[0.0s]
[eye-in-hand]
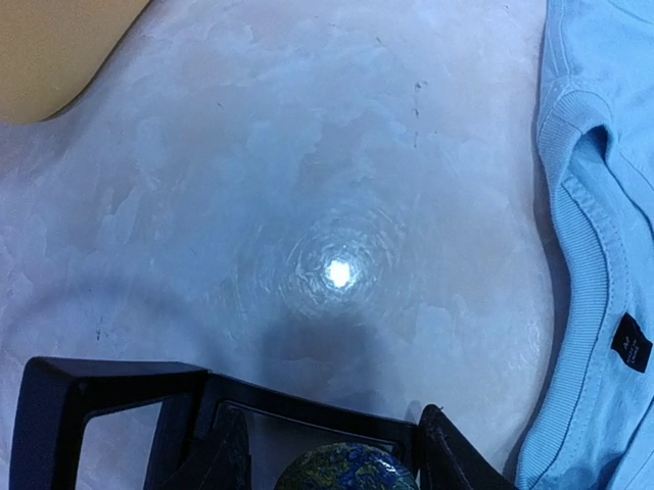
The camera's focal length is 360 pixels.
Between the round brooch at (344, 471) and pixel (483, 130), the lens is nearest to the round brooch at (344, 471).
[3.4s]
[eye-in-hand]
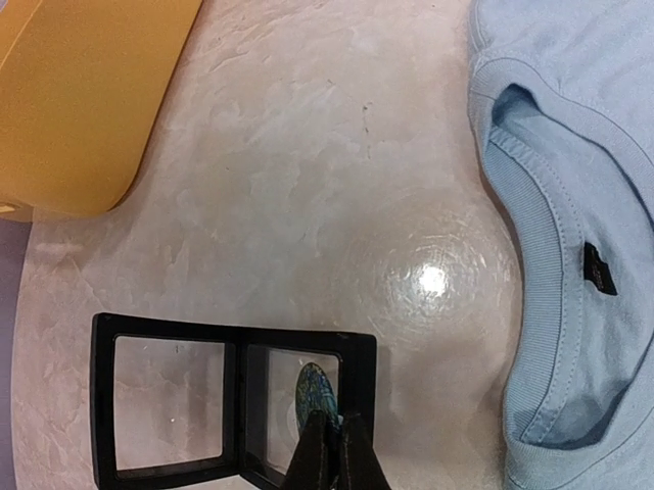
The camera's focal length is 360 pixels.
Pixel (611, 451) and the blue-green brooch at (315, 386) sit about 122 millimeters from each other.
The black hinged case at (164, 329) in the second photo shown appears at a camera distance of 117 millimeters.
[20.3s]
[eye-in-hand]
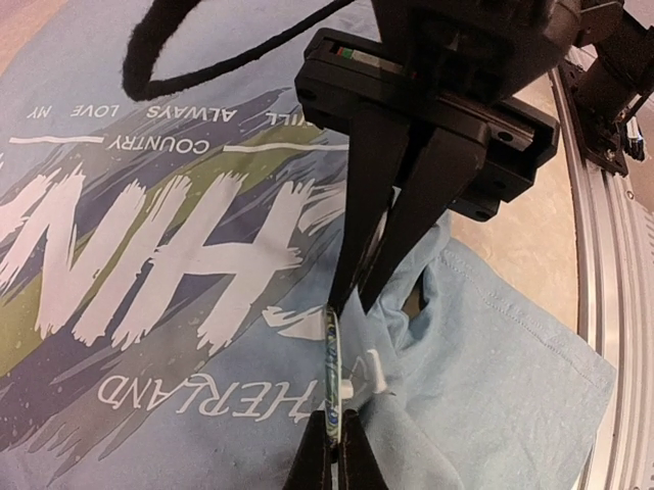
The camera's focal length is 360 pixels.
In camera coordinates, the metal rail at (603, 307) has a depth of 213 millimeters.
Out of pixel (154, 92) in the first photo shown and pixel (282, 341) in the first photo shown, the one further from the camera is pixel (154, 92) in the first photo shown.
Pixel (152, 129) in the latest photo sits 220 millimeters from the camera.
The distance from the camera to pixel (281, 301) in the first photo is 113 millimeters.
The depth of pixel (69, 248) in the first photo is 118 millimeters.
